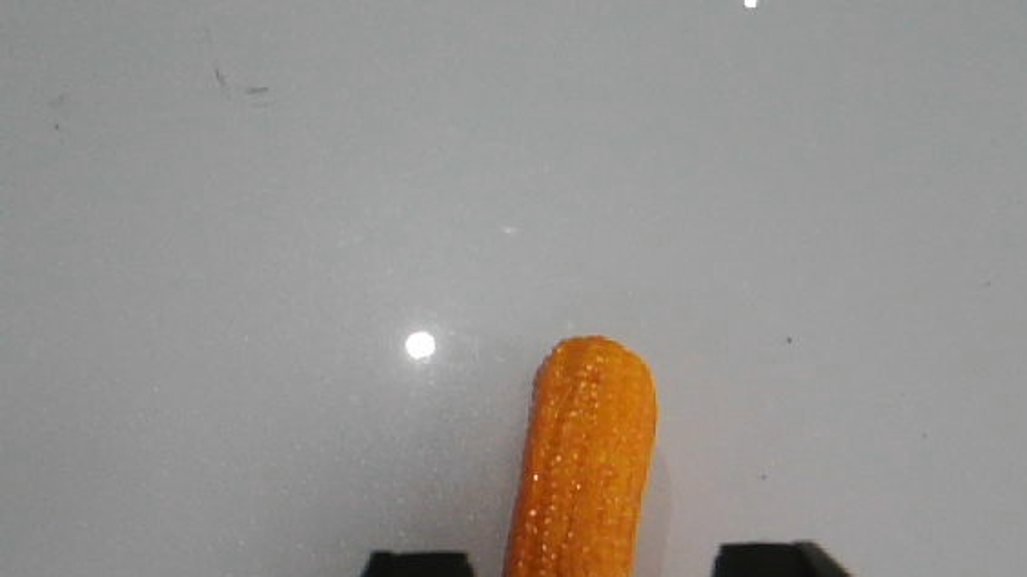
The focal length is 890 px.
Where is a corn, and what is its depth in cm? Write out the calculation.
Position in the image: (592, 410)
Endpoints: (511, 525), (632, 544)
Size in pixels = √((632 − 511)² + (544 − 525)²) = 122 px
True size ≈ 4.0 cm
Depth = focal length × true size ÷ size in pixels = 890 × 4.0 ÷ 122 = 29.2 cm
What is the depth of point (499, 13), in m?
0.47
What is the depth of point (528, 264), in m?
0.39
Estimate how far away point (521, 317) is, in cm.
37.5
